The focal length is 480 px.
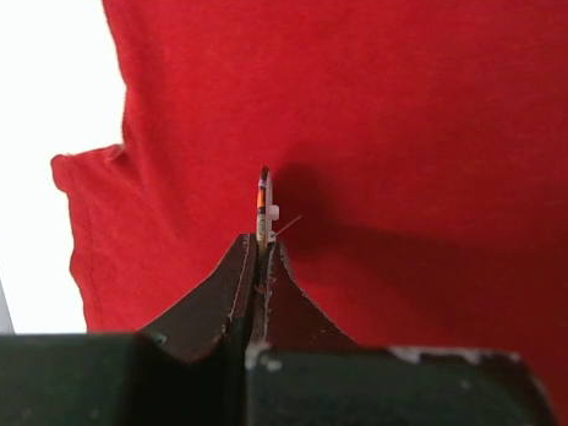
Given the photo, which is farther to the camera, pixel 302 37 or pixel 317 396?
pixel 302 37

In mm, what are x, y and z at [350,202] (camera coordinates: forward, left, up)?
(153, -21, 3)

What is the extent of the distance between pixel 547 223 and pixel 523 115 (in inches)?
1.04

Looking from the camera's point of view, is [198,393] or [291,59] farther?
[291,59]

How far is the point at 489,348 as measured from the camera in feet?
0.442

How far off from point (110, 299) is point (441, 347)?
21.1cm

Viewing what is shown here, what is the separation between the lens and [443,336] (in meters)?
0.143

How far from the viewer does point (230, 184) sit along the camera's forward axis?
7.43 inches

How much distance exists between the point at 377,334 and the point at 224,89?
0.102m

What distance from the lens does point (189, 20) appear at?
7.11 inches

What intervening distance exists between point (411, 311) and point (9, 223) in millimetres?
367

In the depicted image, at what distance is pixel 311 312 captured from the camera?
8.9 cm

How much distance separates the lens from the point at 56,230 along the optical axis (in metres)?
0.327

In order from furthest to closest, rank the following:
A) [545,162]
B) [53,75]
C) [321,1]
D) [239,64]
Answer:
[53,75]
[239,64]
[321,1]
[545,162]

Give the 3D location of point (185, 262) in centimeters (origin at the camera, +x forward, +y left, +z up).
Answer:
(22.1, 4.5, -2.3)

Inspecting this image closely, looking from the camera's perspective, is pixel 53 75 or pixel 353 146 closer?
pixel 353 146

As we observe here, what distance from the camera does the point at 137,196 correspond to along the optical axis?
0.233m

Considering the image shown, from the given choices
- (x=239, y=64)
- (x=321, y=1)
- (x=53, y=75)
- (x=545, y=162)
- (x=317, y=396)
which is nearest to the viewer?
(x=317, y=396)

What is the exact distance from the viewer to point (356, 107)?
0.467 feet

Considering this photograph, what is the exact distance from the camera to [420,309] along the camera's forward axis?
14.6 cm

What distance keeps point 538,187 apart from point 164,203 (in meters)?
0.151

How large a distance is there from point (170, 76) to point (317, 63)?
0.245ft

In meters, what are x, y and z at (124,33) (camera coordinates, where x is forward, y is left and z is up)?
(0.205, 0.070, 0.078)
